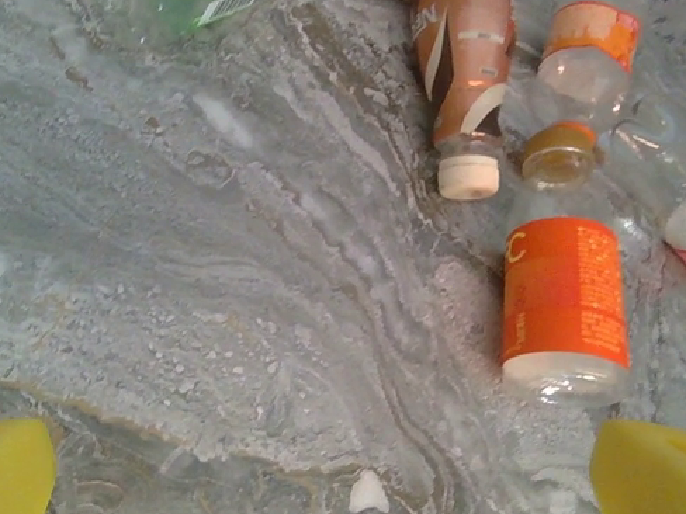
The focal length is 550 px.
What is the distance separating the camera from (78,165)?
0.679ft

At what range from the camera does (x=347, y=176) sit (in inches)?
11.06

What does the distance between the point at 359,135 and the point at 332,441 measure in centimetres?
15.4

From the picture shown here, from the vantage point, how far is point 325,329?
0.253 m

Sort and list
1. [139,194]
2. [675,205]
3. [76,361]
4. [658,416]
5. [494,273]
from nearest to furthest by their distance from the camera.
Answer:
[76,361], [139,194], [494,273], [658,416], [675,205]

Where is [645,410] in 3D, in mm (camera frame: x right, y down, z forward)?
(201, 102, 378)

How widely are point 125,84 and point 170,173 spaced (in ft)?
0.137

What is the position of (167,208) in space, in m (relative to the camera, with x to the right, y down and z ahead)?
(-0.072, -0.020, 0.223)

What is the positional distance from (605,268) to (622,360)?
0.152ft

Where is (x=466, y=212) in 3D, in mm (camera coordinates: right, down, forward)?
(71, -26, 324)

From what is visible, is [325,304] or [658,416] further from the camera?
[658,416]

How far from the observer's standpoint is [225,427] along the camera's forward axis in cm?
21.6

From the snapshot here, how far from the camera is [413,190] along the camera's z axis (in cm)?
30.5

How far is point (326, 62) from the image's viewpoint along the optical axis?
0.292m

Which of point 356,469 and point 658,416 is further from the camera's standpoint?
point 658,416

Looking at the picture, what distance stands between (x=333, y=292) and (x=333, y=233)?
0.029 m

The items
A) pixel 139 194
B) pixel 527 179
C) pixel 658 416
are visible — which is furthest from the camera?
pixel 658 416

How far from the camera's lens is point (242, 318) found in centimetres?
23.1

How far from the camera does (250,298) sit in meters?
0.236

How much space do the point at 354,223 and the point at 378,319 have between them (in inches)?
1.91

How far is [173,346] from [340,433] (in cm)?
8.4

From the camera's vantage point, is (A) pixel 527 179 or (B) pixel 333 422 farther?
(A) pixel 527 179

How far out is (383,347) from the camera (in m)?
0.269
